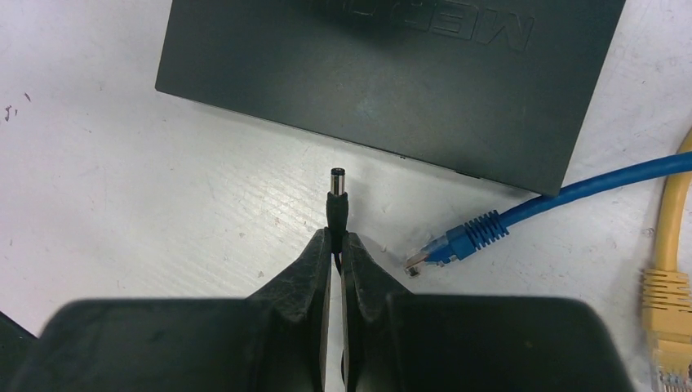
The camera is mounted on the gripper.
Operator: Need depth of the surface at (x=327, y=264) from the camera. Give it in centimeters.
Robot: About 11.9 centimeters
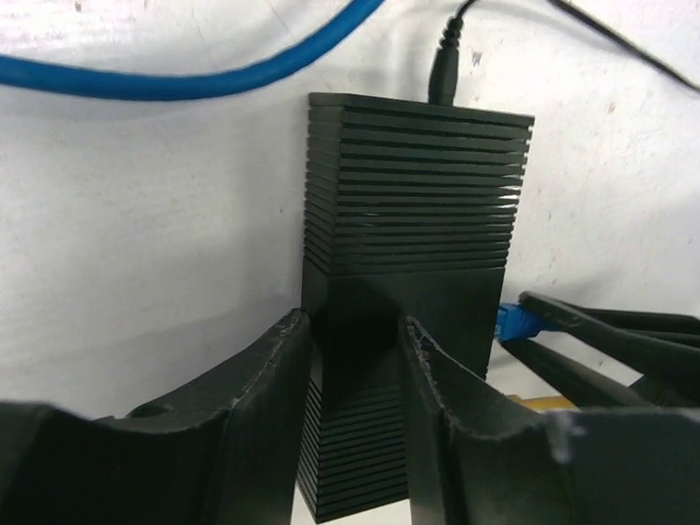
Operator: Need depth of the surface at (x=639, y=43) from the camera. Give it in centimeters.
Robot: About 22.0 centimeters
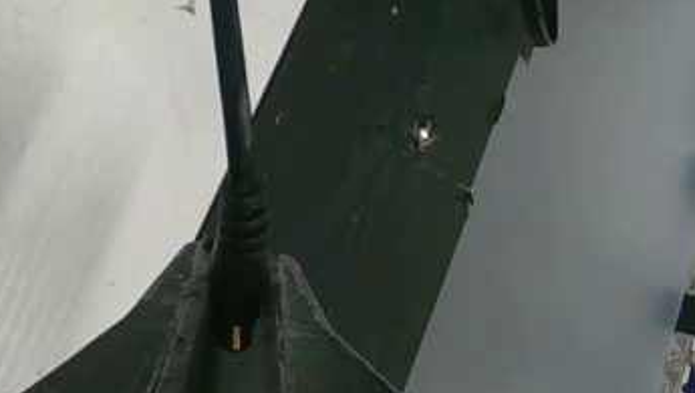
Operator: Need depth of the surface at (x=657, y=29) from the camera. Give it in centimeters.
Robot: About 52.9 centimeters
